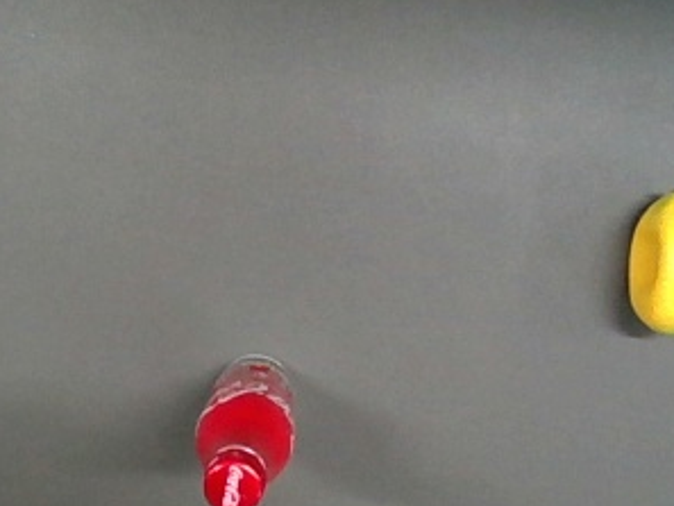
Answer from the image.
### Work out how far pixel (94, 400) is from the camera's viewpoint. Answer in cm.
It's 56.6cm away.

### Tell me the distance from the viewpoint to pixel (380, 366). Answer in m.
0.573m, roughly.

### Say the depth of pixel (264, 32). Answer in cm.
It's roughly 55.6cm from the lens.

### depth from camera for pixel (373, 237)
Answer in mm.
It's roughly 568mm from the lens.

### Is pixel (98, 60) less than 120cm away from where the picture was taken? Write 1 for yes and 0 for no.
1

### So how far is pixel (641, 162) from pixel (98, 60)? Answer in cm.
~34.9cm

